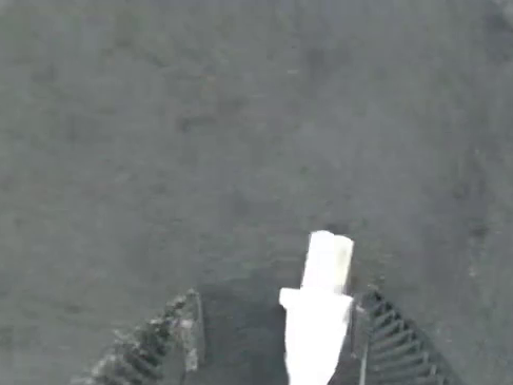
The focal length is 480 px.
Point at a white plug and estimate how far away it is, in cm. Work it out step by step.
Position in the image: (318, 308)
Edge pixels: (286, 340), (343, 341)
Size in pixels = sqrt((343 - 286)^2 + (341 - 340)^2) = 57 px
Actual size ≈ 1.4 cm
Distance = focal length * actual size / size in pixels = 480 * 1.4 / 57 = 11.8 cm
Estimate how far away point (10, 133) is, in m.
0.10
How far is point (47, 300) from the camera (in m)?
0.12
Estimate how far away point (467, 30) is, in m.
0.12
